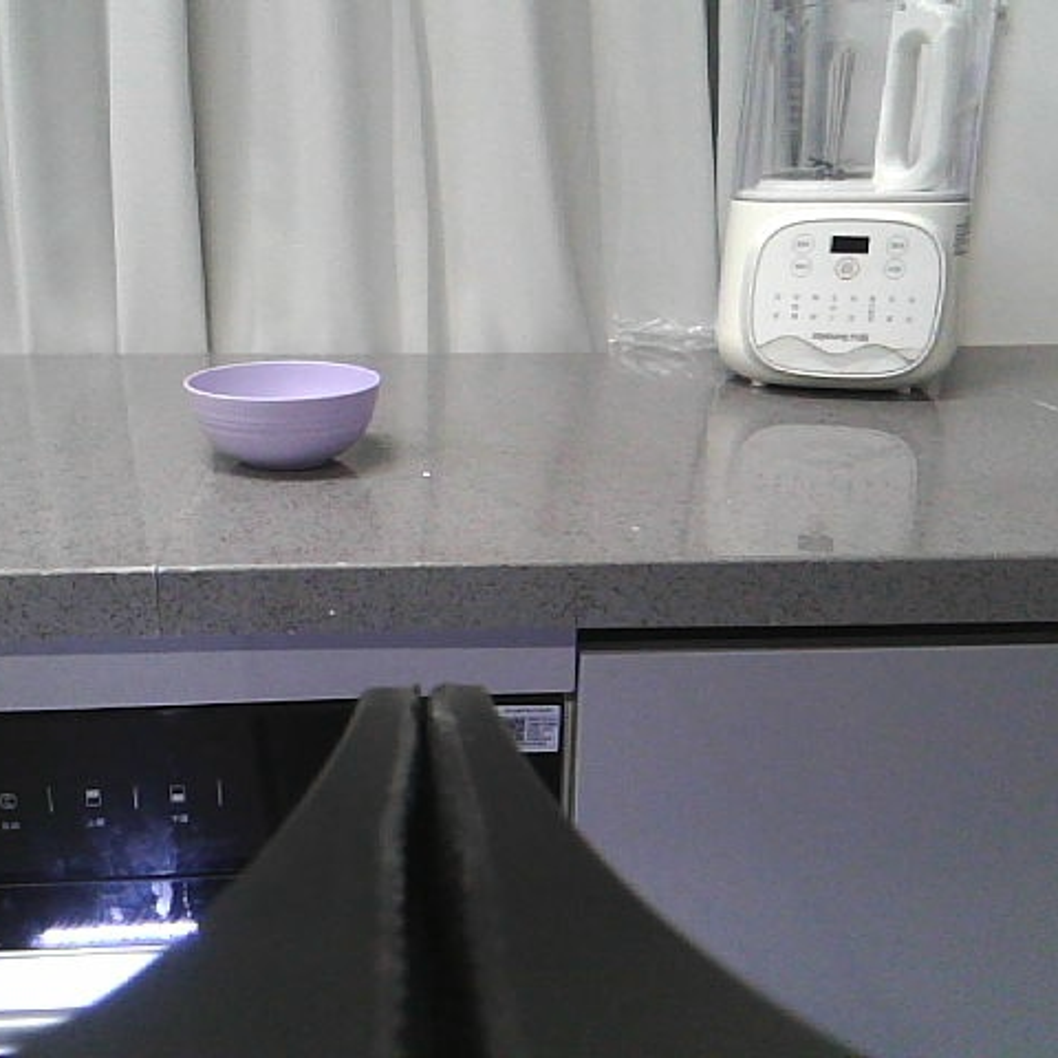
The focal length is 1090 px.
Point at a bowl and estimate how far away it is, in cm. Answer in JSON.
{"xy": [274, 413], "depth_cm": 69.5}
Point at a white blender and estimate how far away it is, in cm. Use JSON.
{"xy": [865, 89], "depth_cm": 97.0}
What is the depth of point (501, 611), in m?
0.59
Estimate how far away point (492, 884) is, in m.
0.08
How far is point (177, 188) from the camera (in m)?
1.12
